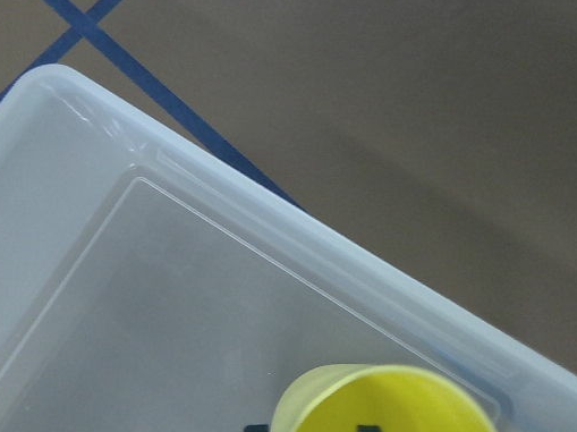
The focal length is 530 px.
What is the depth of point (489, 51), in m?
0.281
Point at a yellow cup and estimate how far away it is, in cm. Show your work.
Position in the image: (415, 406)
Opposite edges: (279, 402), (475, 402)
Size in the image = 475 - 279 = 196 px
True size ≈ 8.4 cm
Distance = focal length · true size / size in the image = 530 · 8.4 / 196 = 22.7 cm
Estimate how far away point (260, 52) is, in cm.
28.5
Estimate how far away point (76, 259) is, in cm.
26.4
